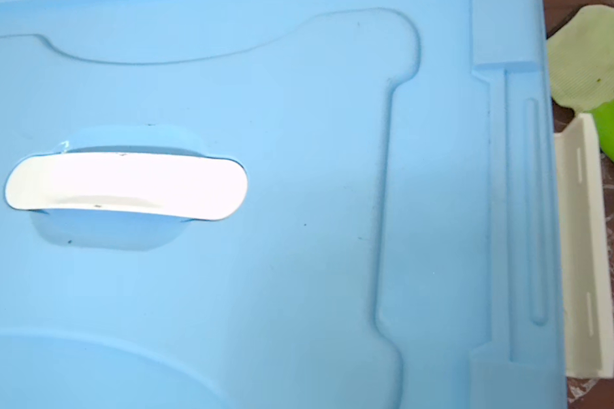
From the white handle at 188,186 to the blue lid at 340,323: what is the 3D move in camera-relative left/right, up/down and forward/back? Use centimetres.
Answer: Right: 5.8 cm; down: 4.4 cm; back: 3.0 cm
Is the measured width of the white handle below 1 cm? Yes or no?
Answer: No
